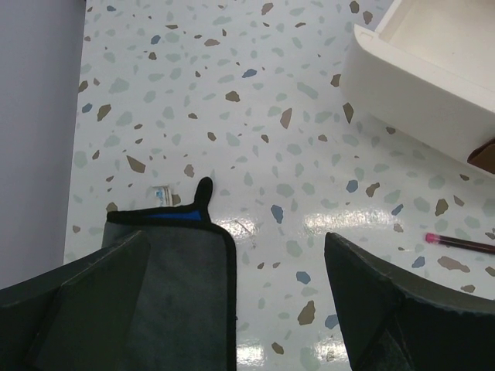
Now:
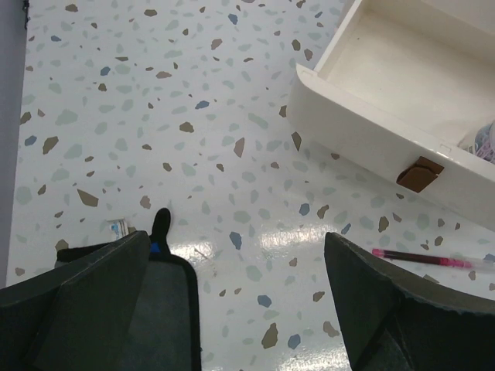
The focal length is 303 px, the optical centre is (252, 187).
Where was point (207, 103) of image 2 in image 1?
[255, 72]
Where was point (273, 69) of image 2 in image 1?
[327, 34]
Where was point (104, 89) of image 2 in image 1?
[154, 57]
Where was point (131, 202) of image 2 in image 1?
[176, 170]
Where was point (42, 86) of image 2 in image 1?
[98, 55]
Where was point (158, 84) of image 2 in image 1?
[206, 52]
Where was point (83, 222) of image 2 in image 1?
[131, 187]
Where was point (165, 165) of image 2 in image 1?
[209, 134]
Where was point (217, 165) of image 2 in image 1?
[262, 136]
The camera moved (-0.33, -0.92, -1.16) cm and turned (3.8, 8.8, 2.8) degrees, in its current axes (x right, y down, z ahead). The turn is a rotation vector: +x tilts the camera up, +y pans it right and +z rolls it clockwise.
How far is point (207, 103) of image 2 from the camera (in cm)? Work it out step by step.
In image 1: (255, 72)
Lens distortion: small
With the camera's turn undone = (255, 72) rotated by (-3.8, -8.8, -2.8) degrees = (204, 94)
Disparity in y = 94 - 103 = -9 px, too small to triangulate
Depth ≈ 40.1 cm
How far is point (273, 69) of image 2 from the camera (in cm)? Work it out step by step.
In image 1: (327, 34)
Lens distortion: small
With the camera's turn undone = (327, 34) rotated by (-3.8, -8.8, -2.8) degrees = (271, 59)
Disparity in y = 59 - 69 = -10 px
Pixels from centre = 59 - 187 = -128 px
Depth = (focal length × move down - pixels from centre × move ahead) / disparity = (303 × (-0.92) - (-128) × (-1.16)) / (-10) = (-278.76 - 148.48) / (-10) = -427.24 / (-10) = 42.7 cm
